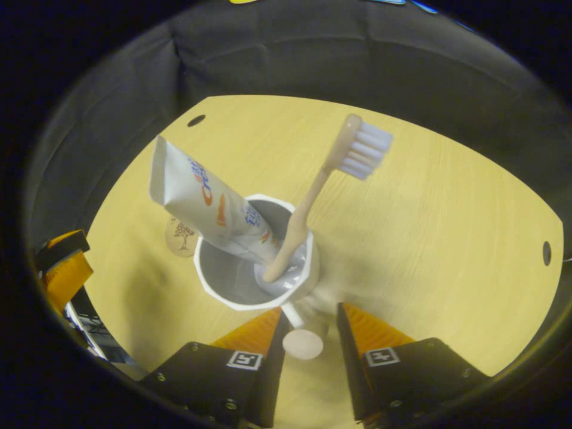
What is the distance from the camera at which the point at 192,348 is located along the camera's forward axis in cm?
6.5

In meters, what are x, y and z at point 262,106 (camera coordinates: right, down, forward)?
(-0.057, -0.269, 0.371)

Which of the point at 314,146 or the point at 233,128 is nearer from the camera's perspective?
the point at 314,146

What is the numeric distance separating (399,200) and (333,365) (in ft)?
0.701

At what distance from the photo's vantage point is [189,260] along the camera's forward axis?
226mm

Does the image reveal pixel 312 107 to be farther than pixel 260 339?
Yes

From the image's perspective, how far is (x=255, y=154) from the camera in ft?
0.941

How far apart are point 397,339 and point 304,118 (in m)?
0.364

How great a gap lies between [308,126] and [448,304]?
0.341 meters

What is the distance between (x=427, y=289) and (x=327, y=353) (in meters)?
0.122

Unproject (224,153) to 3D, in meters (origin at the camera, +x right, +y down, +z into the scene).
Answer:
(-0.104, -0.118, 0.308)

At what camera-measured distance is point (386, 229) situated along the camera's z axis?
0.608 feet

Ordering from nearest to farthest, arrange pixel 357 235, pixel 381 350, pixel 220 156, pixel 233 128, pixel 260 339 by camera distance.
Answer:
pixel 381 350, pixel 260 339, pixel 357 235, pixel 220 156, pixel 233 128

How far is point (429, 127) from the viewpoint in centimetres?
29.7

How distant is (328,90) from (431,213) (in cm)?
40.3

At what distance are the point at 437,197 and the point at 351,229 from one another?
12.2 centimetres

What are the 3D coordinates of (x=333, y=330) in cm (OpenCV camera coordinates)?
(4.2, 12.2, 14.8)

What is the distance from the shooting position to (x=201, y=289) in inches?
7.99

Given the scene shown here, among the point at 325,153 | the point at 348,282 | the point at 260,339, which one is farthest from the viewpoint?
the point at 325,153

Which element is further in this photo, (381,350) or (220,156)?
(220,156)

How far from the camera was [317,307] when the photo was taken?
0.164 metres

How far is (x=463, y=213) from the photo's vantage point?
0.543 feet

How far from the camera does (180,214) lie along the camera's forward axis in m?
0.075
